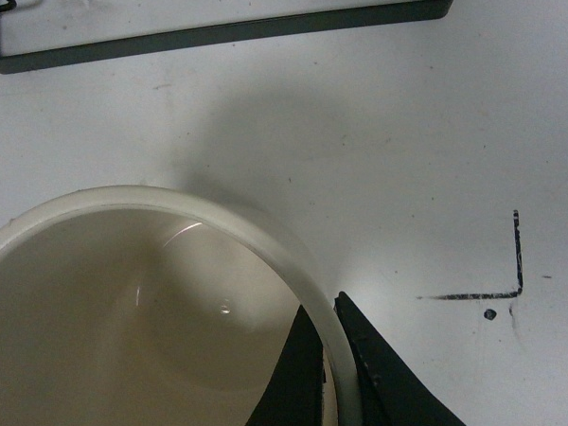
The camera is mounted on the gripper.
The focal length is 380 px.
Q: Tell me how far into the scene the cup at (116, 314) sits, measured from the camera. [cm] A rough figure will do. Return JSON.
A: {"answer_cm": 14}
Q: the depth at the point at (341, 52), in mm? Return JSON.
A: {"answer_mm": 174}
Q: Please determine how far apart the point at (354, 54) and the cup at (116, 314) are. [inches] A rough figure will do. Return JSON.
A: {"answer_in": 6}
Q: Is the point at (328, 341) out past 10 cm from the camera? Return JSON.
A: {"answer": false}
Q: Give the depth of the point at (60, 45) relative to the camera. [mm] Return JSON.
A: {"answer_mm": 190}
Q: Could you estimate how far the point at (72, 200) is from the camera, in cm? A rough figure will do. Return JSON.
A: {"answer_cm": 7}
